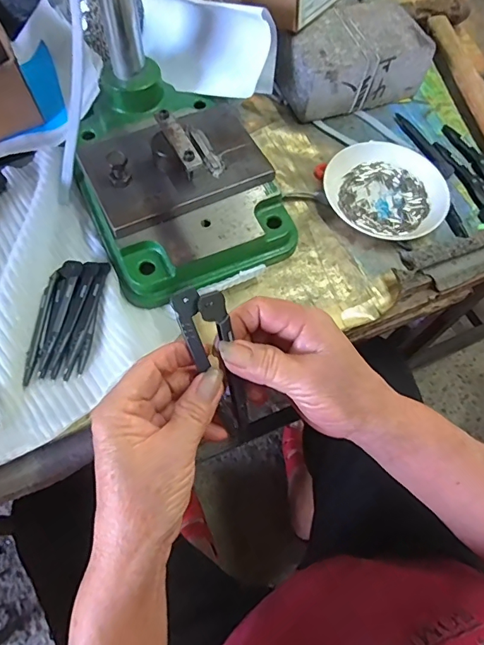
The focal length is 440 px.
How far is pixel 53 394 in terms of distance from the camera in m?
0.335

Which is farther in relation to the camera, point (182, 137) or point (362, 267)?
point (362, 267)

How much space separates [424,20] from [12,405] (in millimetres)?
625

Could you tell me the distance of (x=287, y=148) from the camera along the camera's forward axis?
18.20 inches

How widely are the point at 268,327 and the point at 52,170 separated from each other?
287 millimetres

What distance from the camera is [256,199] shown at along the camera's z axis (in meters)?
0.383

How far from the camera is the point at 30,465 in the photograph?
33.2 centimetres

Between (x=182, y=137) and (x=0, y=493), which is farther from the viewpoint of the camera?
(x=182, y=137)

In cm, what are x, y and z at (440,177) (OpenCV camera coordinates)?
(19.5, -14.4, 43.1)

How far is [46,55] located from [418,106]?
41.5 centimetres

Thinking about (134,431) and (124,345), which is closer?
(134,431)

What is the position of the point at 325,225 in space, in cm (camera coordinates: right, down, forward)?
(8.0, -9.4, 42.2)

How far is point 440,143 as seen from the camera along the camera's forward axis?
470mm

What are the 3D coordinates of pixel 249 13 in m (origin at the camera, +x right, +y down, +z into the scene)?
(0.007, -0.284, 0.393)

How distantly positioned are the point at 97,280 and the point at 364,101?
35.0 centimetres

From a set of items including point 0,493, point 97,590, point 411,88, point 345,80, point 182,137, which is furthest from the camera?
point 411,88

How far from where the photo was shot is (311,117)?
470 millimetres

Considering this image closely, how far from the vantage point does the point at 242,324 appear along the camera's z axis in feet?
0.885

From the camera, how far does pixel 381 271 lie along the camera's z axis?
15.72 inches

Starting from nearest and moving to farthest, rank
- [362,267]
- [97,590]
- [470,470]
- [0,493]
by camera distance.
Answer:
[97,590], [470,470], [0,493], [362,267]

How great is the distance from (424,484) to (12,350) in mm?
312

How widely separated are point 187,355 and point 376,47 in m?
0.393

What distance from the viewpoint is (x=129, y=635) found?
0.222 m
